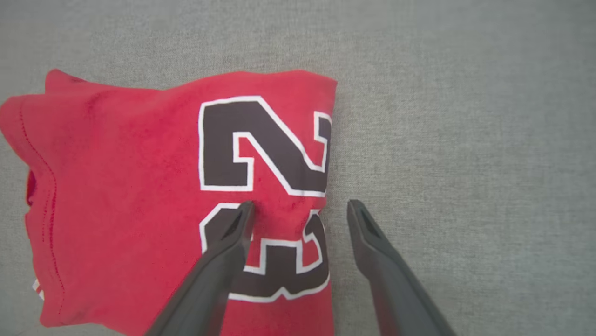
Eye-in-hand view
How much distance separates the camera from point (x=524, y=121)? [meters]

0.119 meters

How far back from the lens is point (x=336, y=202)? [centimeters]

12.9 centimeters

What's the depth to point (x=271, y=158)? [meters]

0.104 meters

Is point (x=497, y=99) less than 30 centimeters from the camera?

yes

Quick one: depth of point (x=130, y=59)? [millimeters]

180 millimeters

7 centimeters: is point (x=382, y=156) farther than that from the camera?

yes

